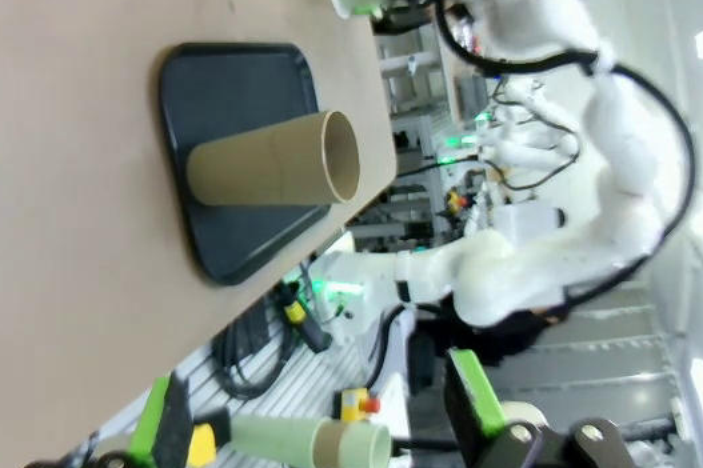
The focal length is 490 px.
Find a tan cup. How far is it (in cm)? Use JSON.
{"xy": [271, 163], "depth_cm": 42.2}
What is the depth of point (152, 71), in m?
0.454
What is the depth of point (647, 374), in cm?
298.1
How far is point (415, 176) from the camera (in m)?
2.386
